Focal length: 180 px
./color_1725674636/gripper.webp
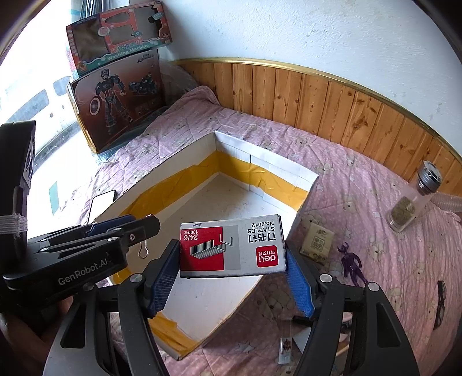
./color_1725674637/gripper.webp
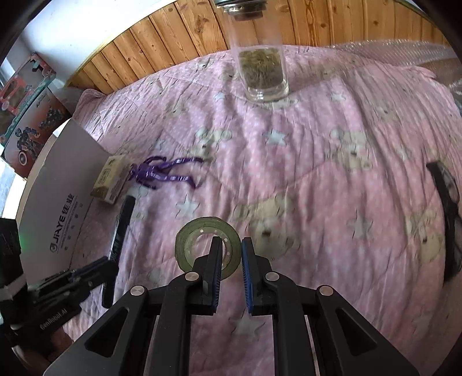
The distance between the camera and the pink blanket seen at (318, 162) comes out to 16 cm.
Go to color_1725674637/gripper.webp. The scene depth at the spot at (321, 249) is 12 cm.
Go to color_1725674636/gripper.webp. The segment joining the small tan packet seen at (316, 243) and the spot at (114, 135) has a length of 79 cm.
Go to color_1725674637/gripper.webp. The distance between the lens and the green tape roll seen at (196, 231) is 13 cm.
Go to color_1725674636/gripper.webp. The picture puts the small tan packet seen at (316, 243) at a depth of 28 cm.
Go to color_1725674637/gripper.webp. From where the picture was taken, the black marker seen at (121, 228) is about 17 cm away.
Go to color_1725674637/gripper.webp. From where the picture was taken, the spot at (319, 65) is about 24 cm away.
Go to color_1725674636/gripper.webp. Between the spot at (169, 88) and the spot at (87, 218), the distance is 69 cm.
